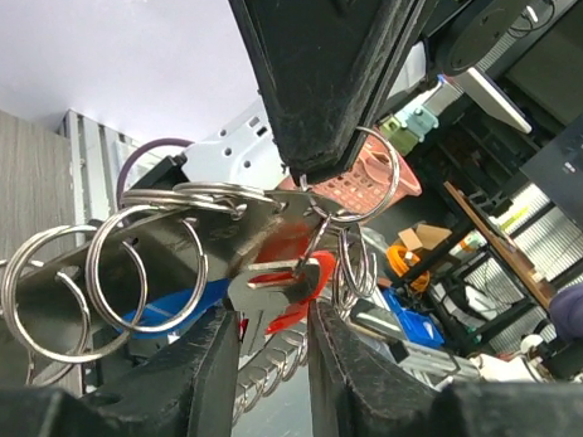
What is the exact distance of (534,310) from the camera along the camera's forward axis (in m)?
3.407

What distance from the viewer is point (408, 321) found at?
10.501 feet

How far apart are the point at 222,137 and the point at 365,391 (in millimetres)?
326

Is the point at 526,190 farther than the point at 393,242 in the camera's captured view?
No

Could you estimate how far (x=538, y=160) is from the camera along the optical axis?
3.929m

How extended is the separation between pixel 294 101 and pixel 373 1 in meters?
0.027

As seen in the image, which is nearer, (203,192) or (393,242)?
(203,192)

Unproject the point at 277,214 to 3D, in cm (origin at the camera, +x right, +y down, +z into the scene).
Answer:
(-0.4, -0.1, 14.5)

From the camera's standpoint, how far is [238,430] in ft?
1.441

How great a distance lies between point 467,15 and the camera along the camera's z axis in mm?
349

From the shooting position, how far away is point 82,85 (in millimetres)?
631

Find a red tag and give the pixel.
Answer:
(283, 277)

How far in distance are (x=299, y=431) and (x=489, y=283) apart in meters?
3.711

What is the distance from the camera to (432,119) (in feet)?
16.383

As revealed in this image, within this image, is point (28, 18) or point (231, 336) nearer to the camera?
point (231, 336)

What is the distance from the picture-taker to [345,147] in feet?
0.381

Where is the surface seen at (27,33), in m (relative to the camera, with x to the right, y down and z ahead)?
(-0.303, -0.212, 0.568)

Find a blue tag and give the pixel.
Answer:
(171, 305)

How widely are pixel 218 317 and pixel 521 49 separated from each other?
16.525ft
